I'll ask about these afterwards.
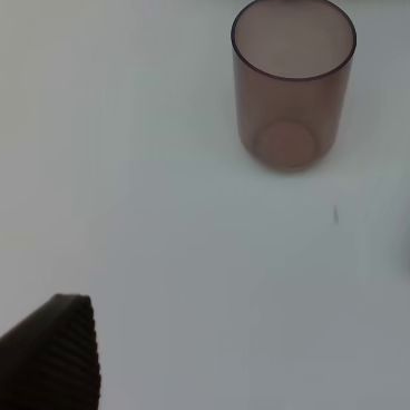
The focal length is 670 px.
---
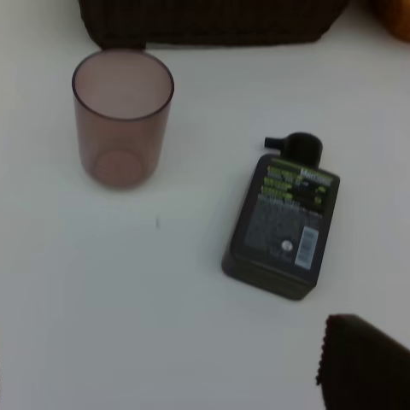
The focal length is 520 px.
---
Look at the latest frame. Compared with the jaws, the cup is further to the left in the image.
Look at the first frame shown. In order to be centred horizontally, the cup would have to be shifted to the left.
